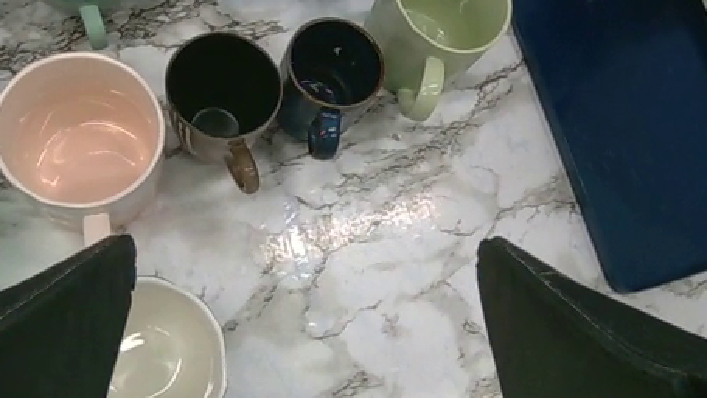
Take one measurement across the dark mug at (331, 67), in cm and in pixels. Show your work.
True size: about 8.6 cm
Edges: (288, 132), (359, 28)
Size in the image = sqrt((359 - 288)^2 + (132 - 28)^2) = 126 px
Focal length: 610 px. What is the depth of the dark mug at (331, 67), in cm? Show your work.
Depth = focal length * true size / size in the image = 610 * 8.6 / 126 = 41.6 cm
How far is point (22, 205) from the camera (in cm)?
38.6
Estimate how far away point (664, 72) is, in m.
0.557
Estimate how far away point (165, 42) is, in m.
0.441
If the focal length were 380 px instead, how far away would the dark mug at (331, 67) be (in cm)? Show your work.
Depth = focal length * true size / size in the image = 380 * 8.6 / 126 = 25.9 cm
